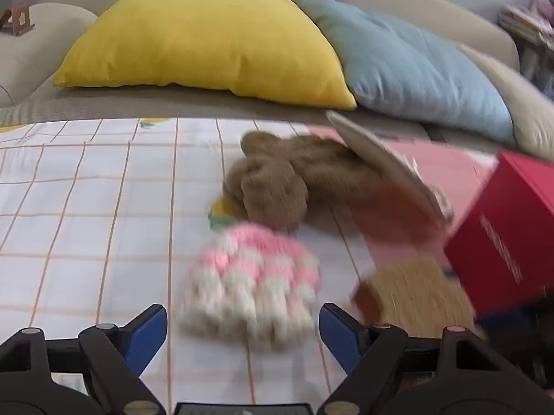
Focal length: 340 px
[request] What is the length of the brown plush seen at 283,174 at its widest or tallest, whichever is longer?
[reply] ~122 millimeters.
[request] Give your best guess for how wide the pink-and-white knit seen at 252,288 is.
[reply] ~79 millimeters.
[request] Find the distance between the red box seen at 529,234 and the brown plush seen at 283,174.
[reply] ~202 millimeters.
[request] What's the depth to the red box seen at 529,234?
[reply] ~190 millimeters.
